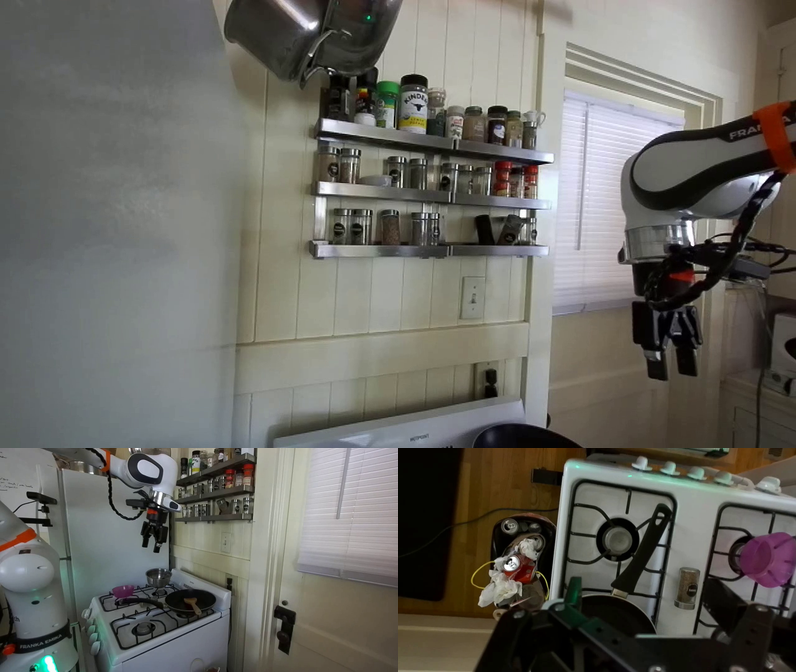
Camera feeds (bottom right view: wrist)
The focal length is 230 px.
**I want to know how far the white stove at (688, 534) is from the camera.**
roughly 52.5 centimeters

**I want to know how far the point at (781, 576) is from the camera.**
roughly 49.8 centimeters

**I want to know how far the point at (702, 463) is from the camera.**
roughly 57.9 centimeters

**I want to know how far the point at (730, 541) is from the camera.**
roughly 54.3 centimeters

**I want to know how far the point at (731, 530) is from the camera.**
roughly 53.8 centimeters

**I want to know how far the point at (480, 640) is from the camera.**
roughly 140.0 centimeters

